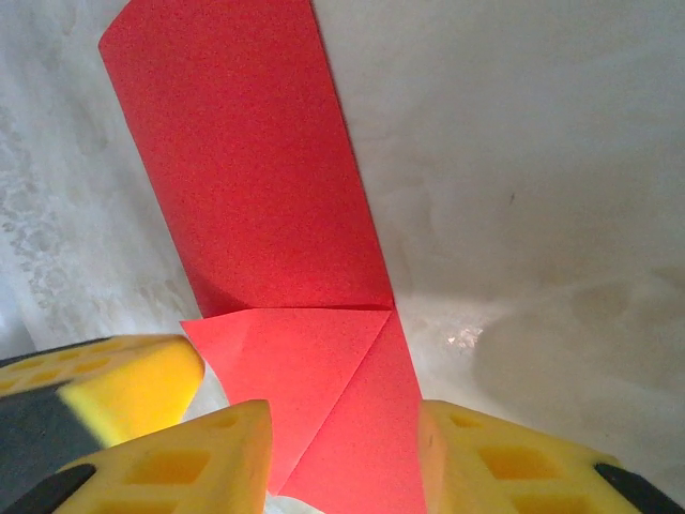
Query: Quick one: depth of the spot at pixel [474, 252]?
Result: The depth of the spot at pixel [474, 252] is 0.09 metres.
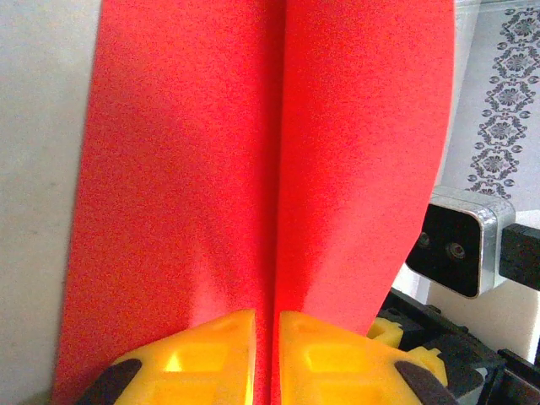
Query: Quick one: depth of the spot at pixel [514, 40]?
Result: The depth of the spot at pixel [514, 40] is 0.57 metres.
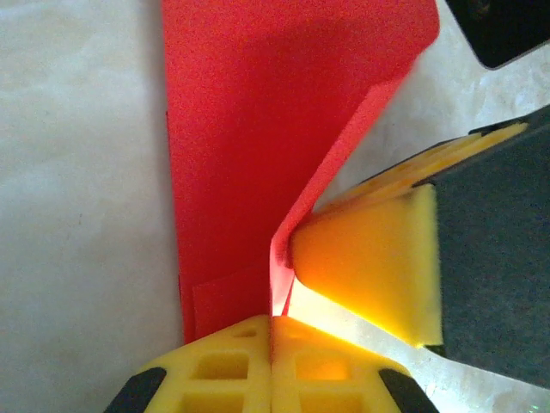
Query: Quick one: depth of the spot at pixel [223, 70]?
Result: The depth of the spot at pixel [223, 70] is 0.08 metres.
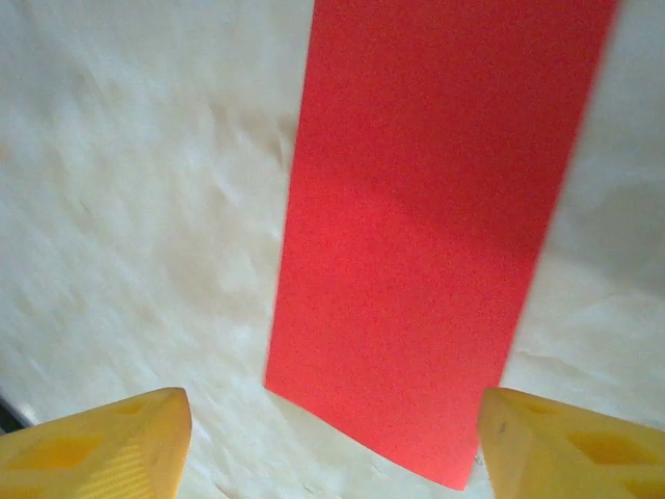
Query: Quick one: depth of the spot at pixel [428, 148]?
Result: The depth of the spot at pixel [428, 148] is 0.14 metres.
